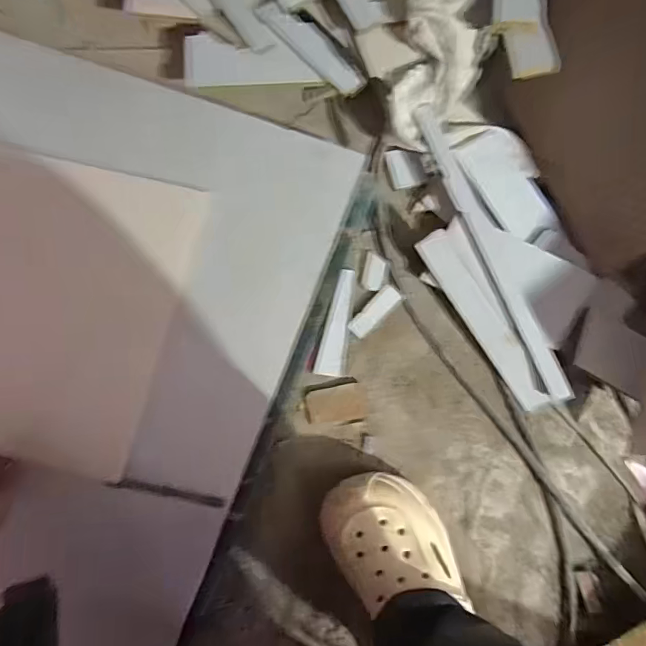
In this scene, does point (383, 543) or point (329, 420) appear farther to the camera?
point (329, 420)

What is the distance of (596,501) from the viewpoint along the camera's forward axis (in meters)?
0.573

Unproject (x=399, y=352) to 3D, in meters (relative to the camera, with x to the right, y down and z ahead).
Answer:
(0.098, 0.038, 0.608)

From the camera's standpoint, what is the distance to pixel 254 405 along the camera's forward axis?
2.047 ft

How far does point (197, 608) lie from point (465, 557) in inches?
12.17

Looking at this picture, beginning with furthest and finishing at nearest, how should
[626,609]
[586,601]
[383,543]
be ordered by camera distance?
1. [626,609]
2. [586,601]
3. [383,543]

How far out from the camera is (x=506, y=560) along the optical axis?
1.830 ft

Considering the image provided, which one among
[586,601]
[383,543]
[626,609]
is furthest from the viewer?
[626,609]

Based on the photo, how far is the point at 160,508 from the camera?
533 mm

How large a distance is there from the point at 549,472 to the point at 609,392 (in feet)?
0.411

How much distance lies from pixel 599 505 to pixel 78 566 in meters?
0.590

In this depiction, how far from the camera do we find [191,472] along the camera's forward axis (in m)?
0.577

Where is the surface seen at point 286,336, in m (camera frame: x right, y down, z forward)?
(-0.048, 0.018, 0.634)

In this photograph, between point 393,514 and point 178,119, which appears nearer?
point 393,514

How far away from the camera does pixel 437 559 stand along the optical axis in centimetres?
50.7

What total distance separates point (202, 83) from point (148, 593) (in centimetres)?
60.8

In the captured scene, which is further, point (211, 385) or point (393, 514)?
point (211, 385)

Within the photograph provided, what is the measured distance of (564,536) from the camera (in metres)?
0.557

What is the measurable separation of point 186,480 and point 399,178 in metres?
0.470

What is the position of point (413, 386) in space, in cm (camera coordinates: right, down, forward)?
(11.6, 8.0, 60.1)

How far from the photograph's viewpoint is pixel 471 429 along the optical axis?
59.2cm

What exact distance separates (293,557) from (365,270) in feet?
1.227

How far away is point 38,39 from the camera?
71.0 cm
